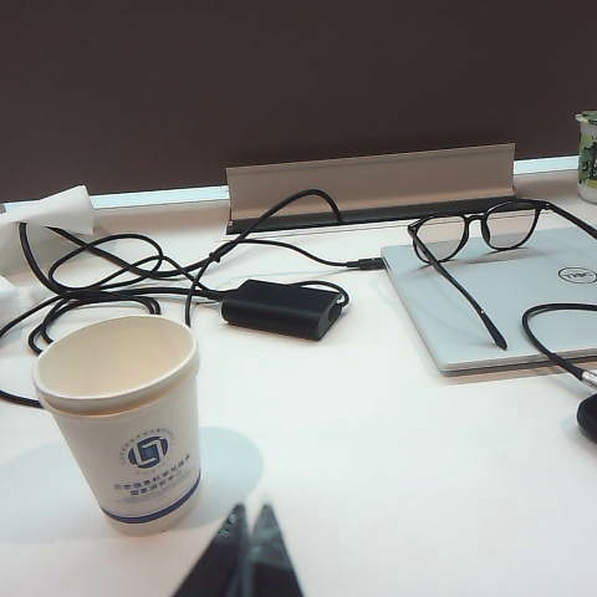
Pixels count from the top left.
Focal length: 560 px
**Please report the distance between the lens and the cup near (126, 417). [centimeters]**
24.8 cm or so.

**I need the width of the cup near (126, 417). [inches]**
I'd estimate 2.5 in.

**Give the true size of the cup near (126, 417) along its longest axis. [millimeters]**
I'd say 105 mm.

